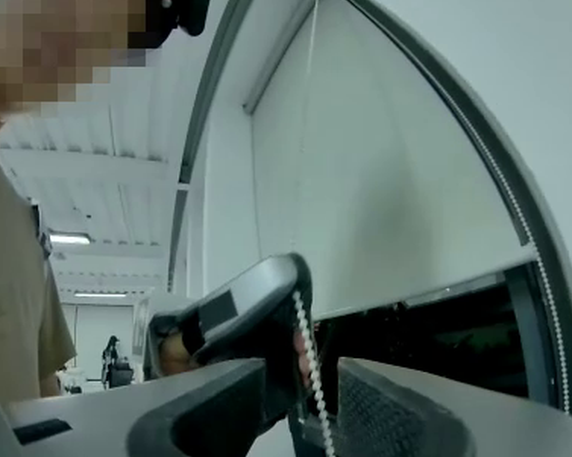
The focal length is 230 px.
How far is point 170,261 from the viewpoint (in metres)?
3.33

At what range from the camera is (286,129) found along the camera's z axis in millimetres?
870

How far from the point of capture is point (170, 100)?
4.716ft

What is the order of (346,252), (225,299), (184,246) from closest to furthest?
(225,299) → (346,252) → (184,246)

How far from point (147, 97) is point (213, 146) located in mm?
867

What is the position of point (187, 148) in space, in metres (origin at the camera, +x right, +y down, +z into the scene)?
(-0.784, -0.646, 1.736)

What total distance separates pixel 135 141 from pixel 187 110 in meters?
0.67

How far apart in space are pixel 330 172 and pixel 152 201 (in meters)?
2.32

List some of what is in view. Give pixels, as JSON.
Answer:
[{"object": "chain", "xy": [319, 393]}]

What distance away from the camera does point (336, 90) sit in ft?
2.04

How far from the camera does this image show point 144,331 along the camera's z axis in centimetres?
16.6

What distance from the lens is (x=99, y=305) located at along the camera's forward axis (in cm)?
428.7

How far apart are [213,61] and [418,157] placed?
1303mm

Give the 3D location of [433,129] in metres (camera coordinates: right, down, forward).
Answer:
(0.263, -0.184, 0.358)

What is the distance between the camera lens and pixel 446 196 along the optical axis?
0.32 metres

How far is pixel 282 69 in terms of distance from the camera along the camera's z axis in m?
0.98

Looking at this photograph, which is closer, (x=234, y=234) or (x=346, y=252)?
(x=346, y=252)

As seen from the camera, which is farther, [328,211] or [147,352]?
[328,211]
